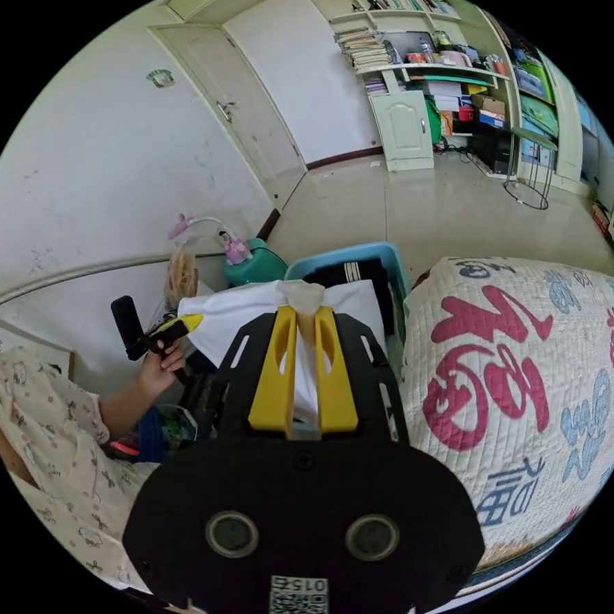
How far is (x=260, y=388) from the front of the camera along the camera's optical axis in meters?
0.071

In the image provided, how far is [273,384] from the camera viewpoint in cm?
7.2

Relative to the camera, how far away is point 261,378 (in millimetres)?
75

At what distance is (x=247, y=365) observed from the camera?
3.14 inches

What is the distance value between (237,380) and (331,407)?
3.9 centimetres

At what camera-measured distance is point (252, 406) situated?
6.4 centimetres

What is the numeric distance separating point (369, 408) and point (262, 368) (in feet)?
0.152

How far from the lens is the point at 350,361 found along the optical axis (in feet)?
0.271

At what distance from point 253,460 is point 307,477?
1.5 cm

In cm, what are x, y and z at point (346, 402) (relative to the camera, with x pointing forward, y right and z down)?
(6.6, 1.5, 3.5)

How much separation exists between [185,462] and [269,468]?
2.6cm

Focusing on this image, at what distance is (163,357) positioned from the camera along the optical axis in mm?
300

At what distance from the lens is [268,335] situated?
0.097m

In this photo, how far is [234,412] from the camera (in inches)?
2.42

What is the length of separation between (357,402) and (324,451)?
0.025m

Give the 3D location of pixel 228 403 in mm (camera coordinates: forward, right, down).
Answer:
(64, -30, 36)

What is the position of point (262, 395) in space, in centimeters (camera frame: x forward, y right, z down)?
(6.8, -1.7, 3.3)
